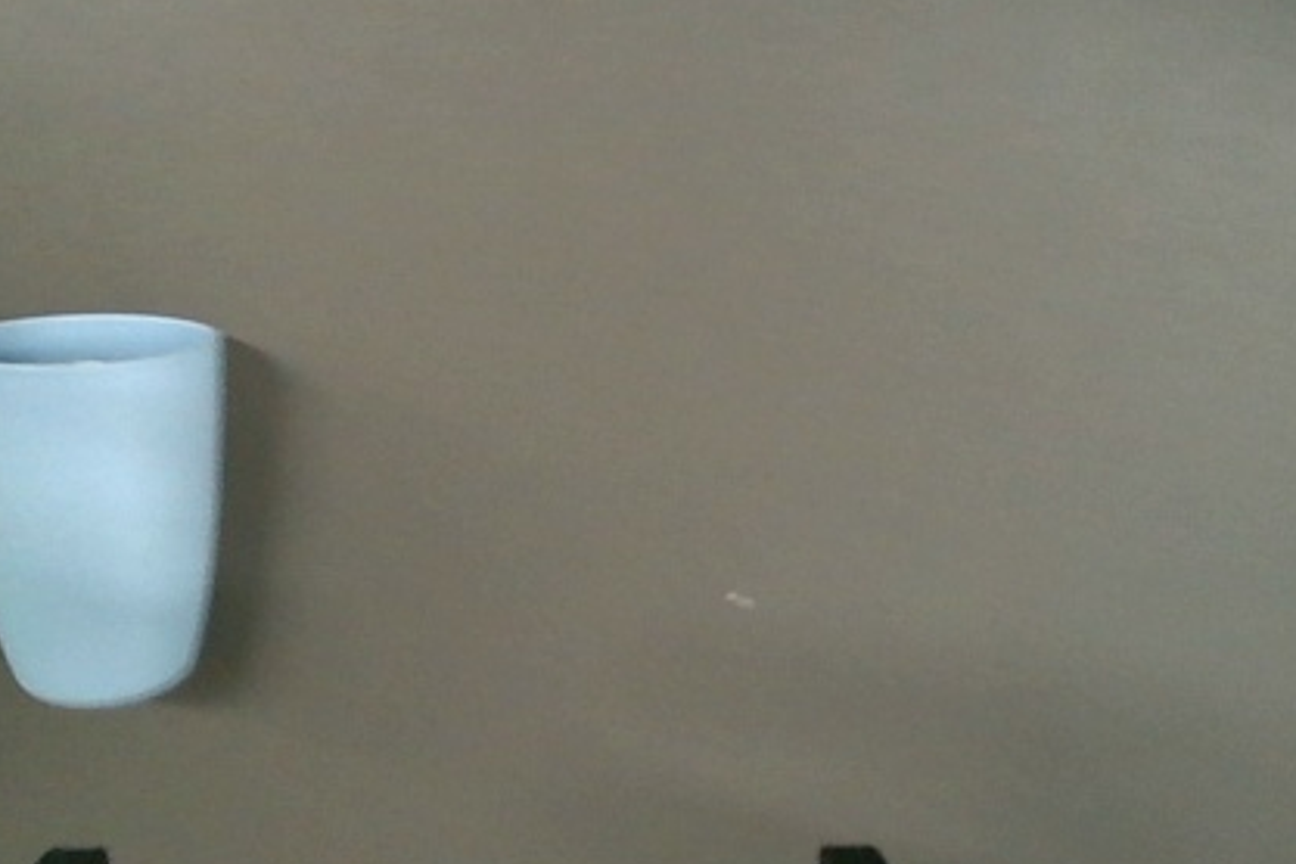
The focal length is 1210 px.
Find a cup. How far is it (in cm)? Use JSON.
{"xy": [82, 421], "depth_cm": 34.5}
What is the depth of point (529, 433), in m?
0.39
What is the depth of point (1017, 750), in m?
0.42
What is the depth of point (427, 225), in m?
0.38
